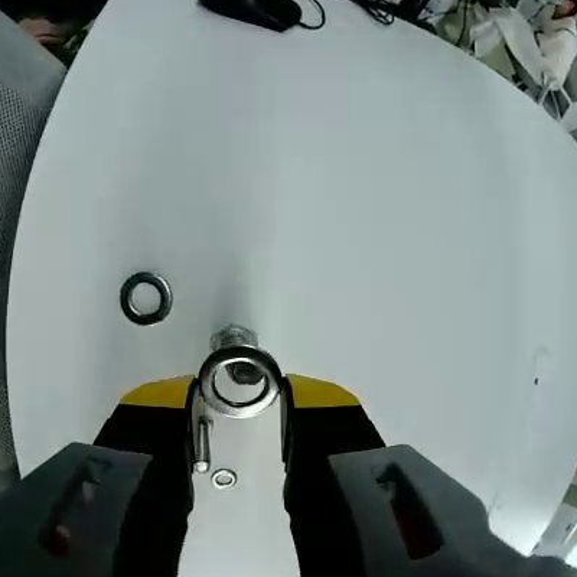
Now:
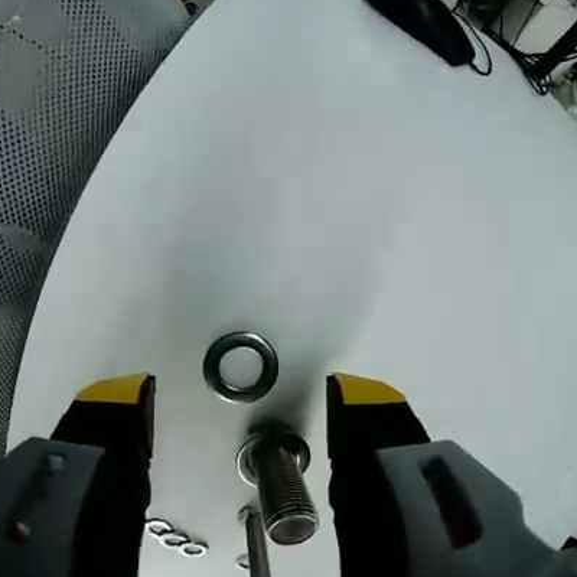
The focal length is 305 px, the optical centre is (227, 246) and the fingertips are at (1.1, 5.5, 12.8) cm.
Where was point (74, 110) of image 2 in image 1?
out of view
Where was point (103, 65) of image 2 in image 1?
[5, 117]
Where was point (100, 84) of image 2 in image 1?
[7, 134]
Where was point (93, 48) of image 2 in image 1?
out of view
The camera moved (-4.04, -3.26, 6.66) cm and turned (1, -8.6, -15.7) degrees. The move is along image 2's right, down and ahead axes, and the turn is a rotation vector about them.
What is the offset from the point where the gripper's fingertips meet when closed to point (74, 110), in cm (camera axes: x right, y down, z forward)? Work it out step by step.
Match in image 1: out of view, so can't triangulate
Depth ≈ 15.9 cm
Right of the camera ≈ -9.5 cm
Down from the camera ≈ -8.4 cm
Offset = (right, down, depth) - fingertips = (-9.5, -8.4, 15.9) - (1.1, 5.5, 12.8) = (-10.6, -13.9, 3.1) cm
Is that point where the fingertips would close? no
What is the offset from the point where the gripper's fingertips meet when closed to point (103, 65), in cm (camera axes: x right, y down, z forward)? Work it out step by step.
Match in image 1: (5, 117)
Lens distortion: too large to triangulate
Depth ≈ 15.9 cm
Right of the camera ≈ -8.0 cm
Down from the camera ≈ -11.6 cm
Offset = (right, down, depth) - fingertips = (-8.0, -11.6, 15.9) - (1.1, 5.5, 12.8) = (-9.1, -17.1, 3.1) cm
Is that point where the fingertips would close? no
